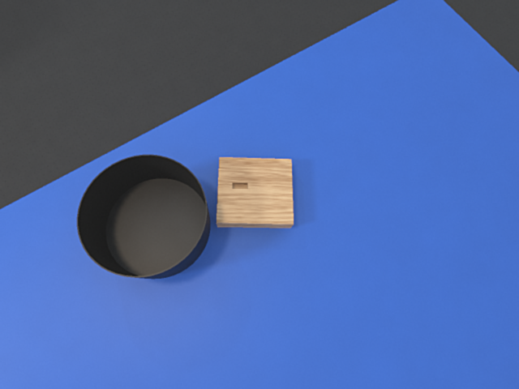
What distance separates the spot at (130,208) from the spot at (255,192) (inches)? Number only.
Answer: 6.1
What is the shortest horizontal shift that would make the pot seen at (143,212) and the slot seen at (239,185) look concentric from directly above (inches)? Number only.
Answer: 4.3
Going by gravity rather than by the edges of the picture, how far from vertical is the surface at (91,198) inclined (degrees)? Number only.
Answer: 2
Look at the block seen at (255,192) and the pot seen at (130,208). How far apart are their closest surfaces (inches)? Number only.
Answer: 0.3
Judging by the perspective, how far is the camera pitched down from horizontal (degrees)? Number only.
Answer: 72
